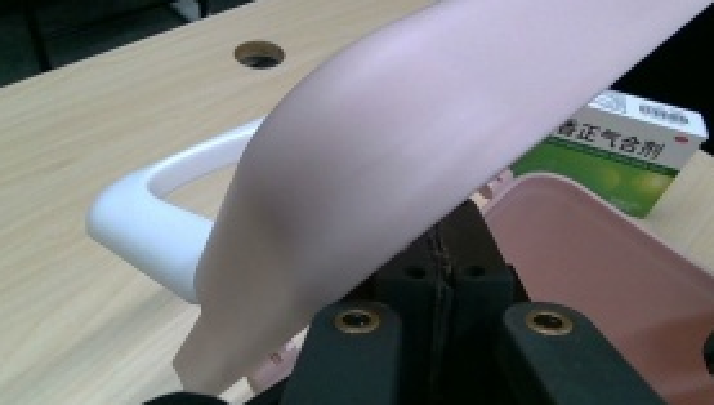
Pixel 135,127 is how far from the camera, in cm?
46.5
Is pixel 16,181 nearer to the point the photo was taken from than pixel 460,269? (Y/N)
N
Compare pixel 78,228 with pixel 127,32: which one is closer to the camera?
pixel 78,228
